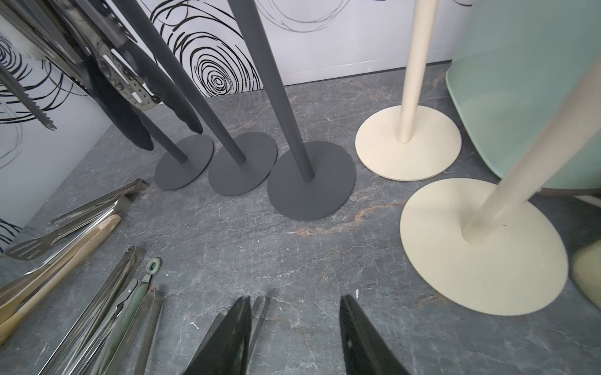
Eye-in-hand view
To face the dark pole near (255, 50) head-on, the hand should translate 3.5 centimetres to the left and 10.5 centimetres up.
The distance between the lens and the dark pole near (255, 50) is 18.0 centimetres.
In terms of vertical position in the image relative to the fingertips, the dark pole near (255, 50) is further up.
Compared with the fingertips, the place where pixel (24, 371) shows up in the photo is lower.
